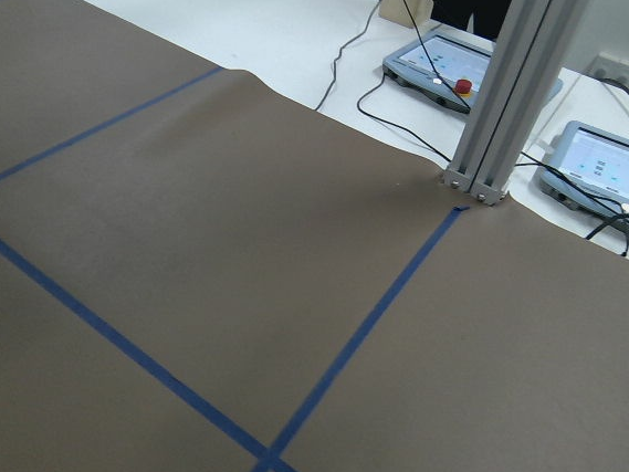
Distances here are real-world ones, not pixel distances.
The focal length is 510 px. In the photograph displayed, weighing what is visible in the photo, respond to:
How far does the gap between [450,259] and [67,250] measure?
0.369 metres

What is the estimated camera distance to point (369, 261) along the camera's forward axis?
1.654 feet

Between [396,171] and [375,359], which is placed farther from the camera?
[396,171]

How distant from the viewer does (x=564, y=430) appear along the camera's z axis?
15.67 inches

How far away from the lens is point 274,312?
17.60 inches

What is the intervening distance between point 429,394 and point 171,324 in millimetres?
219

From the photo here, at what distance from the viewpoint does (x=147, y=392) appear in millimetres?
381

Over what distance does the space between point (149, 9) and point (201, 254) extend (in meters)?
0.828

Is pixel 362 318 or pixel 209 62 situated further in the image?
pixel 209 62

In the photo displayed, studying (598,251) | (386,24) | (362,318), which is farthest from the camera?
(386,24)

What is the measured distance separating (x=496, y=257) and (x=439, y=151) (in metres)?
0.353

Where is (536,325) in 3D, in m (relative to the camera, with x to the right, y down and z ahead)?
(0.204, 0.082, 0.470)

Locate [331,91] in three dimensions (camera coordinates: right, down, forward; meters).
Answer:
(0.030, -0.266, 0.945)

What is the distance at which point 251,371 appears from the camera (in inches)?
15.88

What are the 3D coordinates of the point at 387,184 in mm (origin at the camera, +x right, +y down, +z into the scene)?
(84, -60, 593)

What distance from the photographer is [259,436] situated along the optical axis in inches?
14.48

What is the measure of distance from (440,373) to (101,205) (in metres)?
0.365

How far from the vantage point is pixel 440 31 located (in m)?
1.147

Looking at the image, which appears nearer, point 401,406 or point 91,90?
point 401,406

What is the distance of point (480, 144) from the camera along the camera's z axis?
0.546 meters

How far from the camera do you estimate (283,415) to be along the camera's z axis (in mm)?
381

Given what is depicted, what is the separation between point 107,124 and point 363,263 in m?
0.357

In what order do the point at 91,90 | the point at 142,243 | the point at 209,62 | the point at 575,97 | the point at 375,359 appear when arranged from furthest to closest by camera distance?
1. the point at 575,97
2. the point at 209,62
3. the point at 91,90
4. the point at 142,243
5. the point at 375,359
